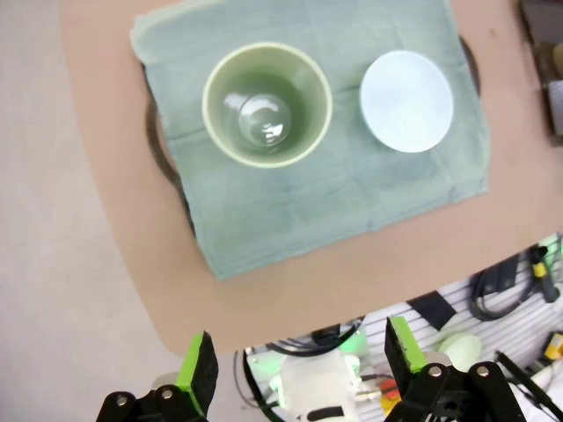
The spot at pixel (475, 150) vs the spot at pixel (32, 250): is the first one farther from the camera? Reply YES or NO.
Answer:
NO
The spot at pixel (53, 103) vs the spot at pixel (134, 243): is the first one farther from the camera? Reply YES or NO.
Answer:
YES
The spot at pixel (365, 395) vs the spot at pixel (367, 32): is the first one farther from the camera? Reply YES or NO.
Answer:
YES
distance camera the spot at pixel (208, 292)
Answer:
Maybe 0.41 meters.
